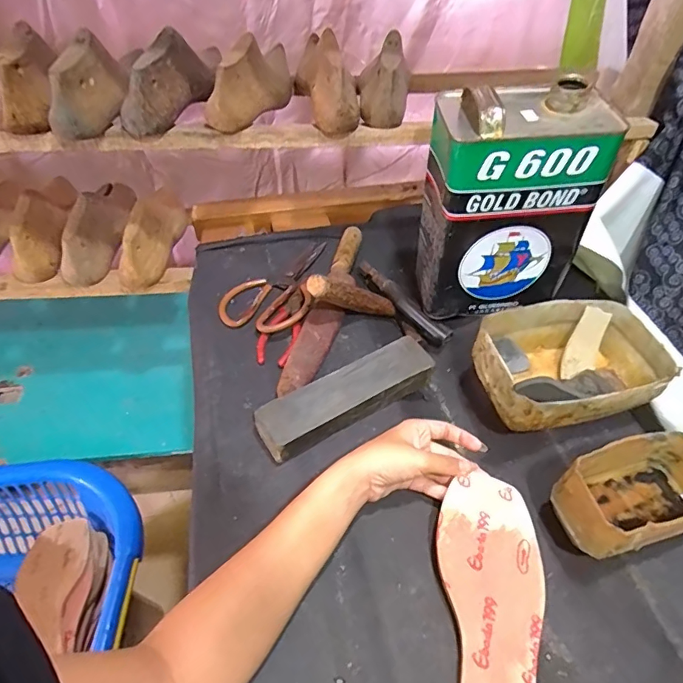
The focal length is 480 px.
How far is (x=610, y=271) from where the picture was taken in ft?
2.281

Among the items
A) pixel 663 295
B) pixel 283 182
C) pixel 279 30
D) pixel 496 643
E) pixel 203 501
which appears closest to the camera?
pixel 496 643

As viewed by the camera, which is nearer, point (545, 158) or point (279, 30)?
point (545, 158)

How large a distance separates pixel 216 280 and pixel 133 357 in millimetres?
342

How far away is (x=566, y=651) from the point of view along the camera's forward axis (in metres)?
0.398

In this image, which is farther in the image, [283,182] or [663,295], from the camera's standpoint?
[283,182]

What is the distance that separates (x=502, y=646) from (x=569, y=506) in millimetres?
123

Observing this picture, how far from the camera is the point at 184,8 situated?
2.583 feet

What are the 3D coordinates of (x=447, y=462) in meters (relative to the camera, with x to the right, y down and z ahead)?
(0.094, 0.107, 0.425)

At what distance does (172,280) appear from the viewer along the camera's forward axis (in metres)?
0.682

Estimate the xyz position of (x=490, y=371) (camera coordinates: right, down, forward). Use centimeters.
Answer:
(15.1, 3.1, 48.8)

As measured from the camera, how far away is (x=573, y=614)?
1.362 ft

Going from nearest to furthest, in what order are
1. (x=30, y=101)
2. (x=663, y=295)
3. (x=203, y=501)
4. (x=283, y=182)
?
(x=203, y=501) < (x=30, y=101) < (x=663, y=295) < (x=283, y=182)

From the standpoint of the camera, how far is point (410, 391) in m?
0.523

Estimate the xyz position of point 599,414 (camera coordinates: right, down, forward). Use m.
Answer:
(0.251, 0.071, 0.466)

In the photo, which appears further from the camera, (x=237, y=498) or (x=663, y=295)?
(x=663, y=295)

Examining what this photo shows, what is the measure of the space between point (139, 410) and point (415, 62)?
0.859 m

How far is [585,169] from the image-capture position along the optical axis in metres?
0.458

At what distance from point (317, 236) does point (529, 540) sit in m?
0.489

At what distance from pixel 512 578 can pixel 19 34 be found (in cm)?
71.8

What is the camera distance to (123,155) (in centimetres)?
93.7

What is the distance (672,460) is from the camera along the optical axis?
0.447 meters

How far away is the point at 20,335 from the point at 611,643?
3.357 ft
